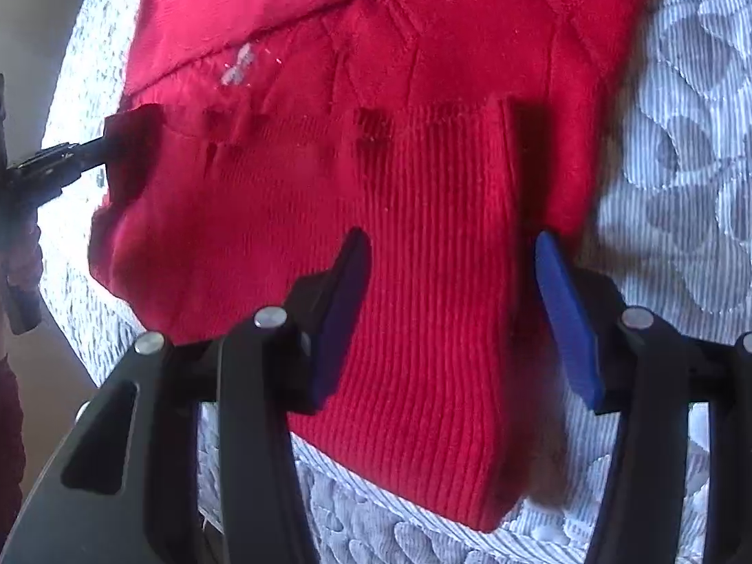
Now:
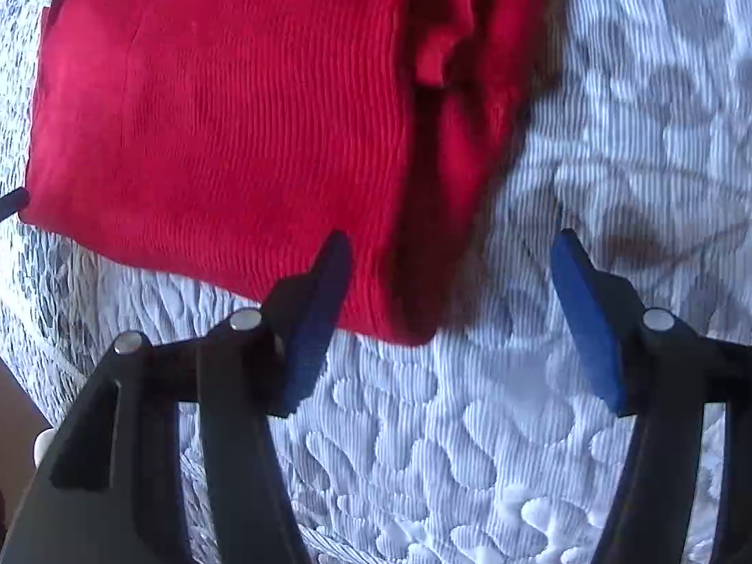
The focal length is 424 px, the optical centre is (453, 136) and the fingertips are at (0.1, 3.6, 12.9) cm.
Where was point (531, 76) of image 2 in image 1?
out of view
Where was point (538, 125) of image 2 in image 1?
out of view
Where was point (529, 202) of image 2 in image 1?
[678, 35]
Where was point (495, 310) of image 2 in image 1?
[657, 145]
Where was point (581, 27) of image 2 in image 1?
out of view
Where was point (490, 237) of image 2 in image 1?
[643, 73]
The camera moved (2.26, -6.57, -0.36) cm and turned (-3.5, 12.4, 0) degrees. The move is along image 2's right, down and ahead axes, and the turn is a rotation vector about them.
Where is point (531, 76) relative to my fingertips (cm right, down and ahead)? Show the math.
In image 1: out of view, so can't triangulate
Estimated depth ~ 15.1 cm
Right of the camera = (x - centre x) * depth / focal length = (531 - 453) * 15.1 / 424 = 2.8 cm
Down from the camera = (y - centre y) * depth / focal length = (76 - 136) * 15.1 / 424 = -2.1 cm
From the fingertips = (right, down, depth) - fingertips = (2.8, -2.1, 15.1) - (0.1, 3.6, 12.9) = (2.7, -5.7, 2.2) cm
Between the fingers? no
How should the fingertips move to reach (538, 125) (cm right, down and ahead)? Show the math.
In image 1: out of view, so can't triangulate
Estimated depth ~ 14.6 cm
Right of the camera = (x - centre x) * depth / focal length = (538 - 453) * 14.6 / 424 = 2.9 cm
Down from the camera = (y - centre y) * depth / focal length = (125 - 136) * 14.6 / 424 = -0.4 cm
From the fingertips = (right, down, depth) - fingertips = (2.9, -0.4, 14.6) - (0.1, 3.6, 12.9) = (2.8, -4.0, 1.7) cm
Between the fingers? no
